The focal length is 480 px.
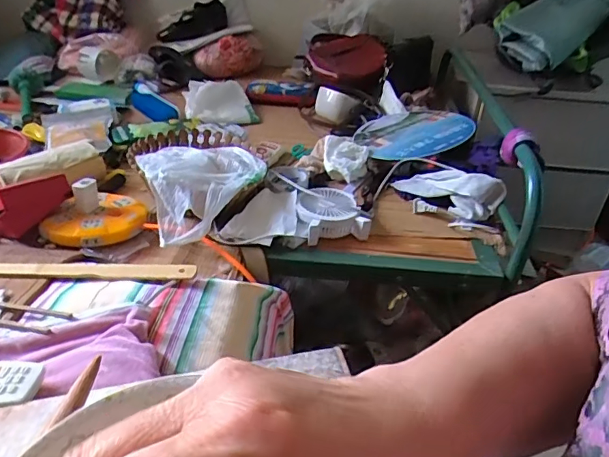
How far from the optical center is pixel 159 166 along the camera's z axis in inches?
32.55

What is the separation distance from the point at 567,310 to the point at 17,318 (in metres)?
0.563

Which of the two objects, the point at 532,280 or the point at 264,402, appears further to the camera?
the point at 532,280

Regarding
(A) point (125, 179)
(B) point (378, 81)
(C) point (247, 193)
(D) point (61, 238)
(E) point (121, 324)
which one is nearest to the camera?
(E) point (121, 324)

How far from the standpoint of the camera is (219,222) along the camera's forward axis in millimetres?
873

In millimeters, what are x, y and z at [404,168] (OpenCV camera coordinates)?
(211, -127, 1027)

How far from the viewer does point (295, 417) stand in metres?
0.139

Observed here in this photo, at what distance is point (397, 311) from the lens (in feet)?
3.735

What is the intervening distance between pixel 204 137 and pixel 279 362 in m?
0.671

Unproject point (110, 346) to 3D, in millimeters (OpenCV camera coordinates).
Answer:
(-206, 125, 516)

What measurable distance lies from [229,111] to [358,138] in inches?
14.86

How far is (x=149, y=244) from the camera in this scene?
783mm

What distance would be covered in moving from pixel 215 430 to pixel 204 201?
69.8 centimetres

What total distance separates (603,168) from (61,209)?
149.6 cm

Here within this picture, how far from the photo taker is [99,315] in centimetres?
56.1

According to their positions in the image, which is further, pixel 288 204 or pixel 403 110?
pixel 403 110

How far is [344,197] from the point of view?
93.6cm

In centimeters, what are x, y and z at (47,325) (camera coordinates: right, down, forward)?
(-29.1, 10.9, 54.8)

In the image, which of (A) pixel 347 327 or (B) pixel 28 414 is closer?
(B) pixel 28 414

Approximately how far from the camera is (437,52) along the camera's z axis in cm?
135.6

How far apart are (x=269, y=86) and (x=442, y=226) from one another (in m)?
0.736

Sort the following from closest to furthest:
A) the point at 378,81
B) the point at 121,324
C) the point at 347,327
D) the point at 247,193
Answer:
1. the point at 121,324
2. the point at 247,193
3. the point at 347,327
4. the point at 378,81

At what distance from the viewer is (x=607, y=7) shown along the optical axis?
119.5 centimetres
